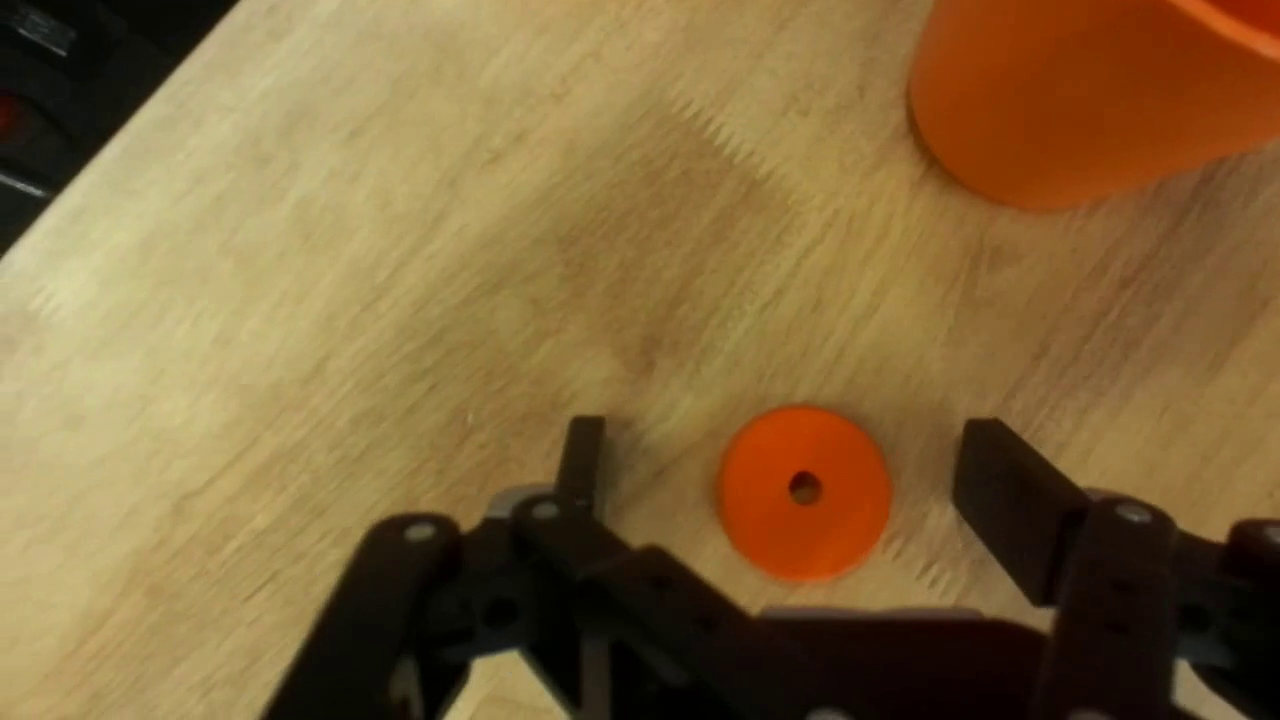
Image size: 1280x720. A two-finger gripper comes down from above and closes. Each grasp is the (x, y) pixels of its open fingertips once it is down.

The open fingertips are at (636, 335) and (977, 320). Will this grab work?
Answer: No

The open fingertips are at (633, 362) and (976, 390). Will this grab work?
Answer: No

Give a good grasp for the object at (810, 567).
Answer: [[759, 624], [836, 363]]

